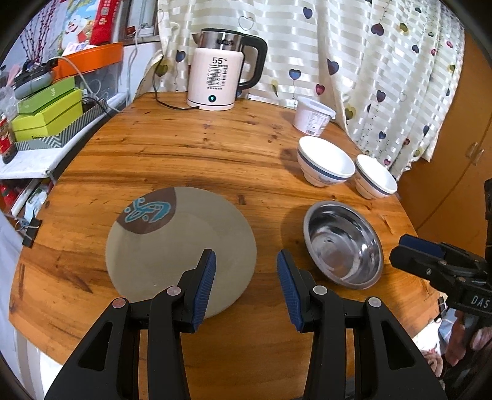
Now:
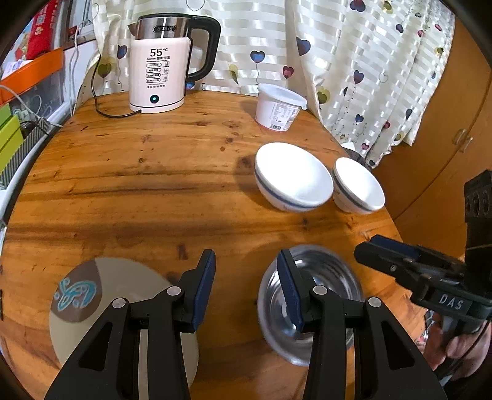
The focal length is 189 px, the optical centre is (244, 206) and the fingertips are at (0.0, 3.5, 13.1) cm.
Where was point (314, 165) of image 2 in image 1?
[341, 155]
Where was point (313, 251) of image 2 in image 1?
[341, 207]
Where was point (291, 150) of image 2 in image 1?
[324, 143]
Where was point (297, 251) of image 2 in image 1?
[330, 204]
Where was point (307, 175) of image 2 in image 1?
[336, 162]
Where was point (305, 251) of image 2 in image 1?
[335, 205]
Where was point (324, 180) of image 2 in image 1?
[348, 164]
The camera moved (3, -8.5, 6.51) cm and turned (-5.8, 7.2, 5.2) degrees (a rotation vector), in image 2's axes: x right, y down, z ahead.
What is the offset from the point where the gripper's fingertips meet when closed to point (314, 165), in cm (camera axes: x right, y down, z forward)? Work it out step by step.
Match in image 1: (341, 155)
Lens distortion: too large to triangulate
Depth ≈ 26.6 cm
Right of the camera ≈ 10.4 cm
Down from the camera ≈ -6.1 cm
Offset = (right, down, depth) − fingertips = (10.4, -6.1, 26.6) − (0.0, 3.5, 13.1) = (10.4, -9.6, 13.5) cm
Between the fingers? no
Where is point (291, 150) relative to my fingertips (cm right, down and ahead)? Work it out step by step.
Match in image 1: (324, 143)
Lens distortion: too large to triangulate
Depth ≈ 26.5 cm
Right of the camera ≈ 6.9 cm
Down from the camera ≈ -8.3 cm
Offset = (right, down, depth) − fingertips = (6.9, -8.3, 26.5) − (0.0, 3.5, 13.1) = (6.9, -11.8, 13.4) cm
Between the fingers? no
